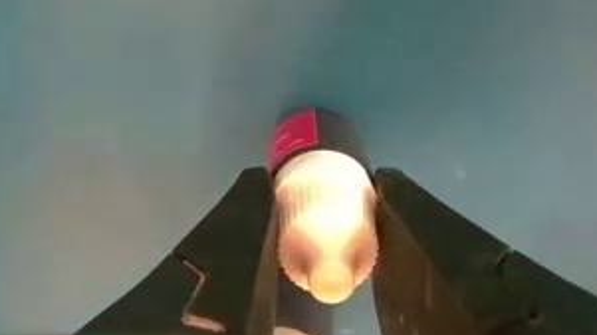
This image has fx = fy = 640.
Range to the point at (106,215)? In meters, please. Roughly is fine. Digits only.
0.14
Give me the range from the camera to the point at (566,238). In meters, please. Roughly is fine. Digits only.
0.13
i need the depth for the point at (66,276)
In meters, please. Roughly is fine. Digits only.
0.14
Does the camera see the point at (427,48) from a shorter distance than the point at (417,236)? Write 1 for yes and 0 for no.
0
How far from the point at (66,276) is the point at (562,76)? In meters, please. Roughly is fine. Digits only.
0.11
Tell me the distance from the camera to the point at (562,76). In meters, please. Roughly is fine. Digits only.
0.12
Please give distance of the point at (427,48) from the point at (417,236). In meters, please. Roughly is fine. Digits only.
0.05
